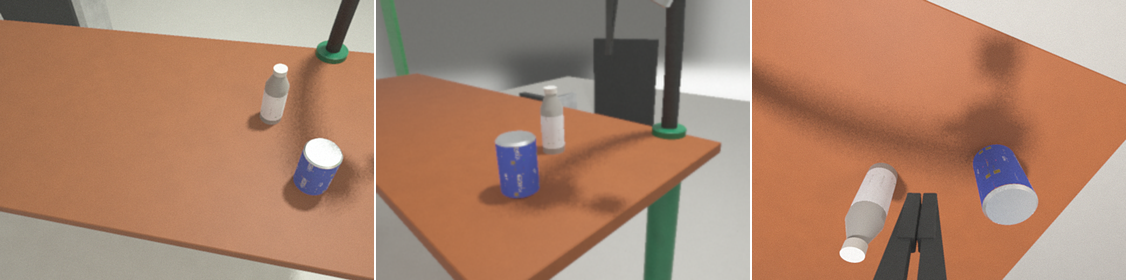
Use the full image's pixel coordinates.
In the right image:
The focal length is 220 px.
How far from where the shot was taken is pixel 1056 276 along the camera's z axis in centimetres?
214.5

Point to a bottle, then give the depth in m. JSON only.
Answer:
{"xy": [868, 211], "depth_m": 0.294}

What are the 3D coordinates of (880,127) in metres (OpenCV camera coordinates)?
(-0.096, -0.021, 0.357)

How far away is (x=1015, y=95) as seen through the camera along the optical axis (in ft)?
1.080

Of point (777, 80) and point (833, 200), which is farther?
point (833, 200)

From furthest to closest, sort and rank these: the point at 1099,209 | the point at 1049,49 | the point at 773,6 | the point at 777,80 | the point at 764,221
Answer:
1. the point at 1099,209
2. the point at 1049,49
3. the point at 764,221
4. the point at 777,80
5. the point at 773,6

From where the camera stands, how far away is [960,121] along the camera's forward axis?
35.0 centimetres

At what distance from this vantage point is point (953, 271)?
0.546 meters

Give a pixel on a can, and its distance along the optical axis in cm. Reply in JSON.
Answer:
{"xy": [1003, 186], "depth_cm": 27.7}

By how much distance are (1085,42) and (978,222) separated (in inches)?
46.51

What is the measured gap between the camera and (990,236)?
1.582 ft

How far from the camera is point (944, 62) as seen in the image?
12.11 inches

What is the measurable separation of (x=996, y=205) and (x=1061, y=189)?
0.663ft

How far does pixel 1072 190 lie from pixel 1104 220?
1.820 meters

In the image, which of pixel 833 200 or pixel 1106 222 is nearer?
pixel 833 200

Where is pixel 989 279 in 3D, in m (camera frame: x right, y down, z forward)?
(0.128, 0.358, 0.561)

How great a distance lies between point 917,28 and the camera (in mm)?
287

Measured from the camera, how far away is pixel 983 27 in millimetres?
286

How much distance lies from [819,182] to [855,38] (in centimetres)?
27.2
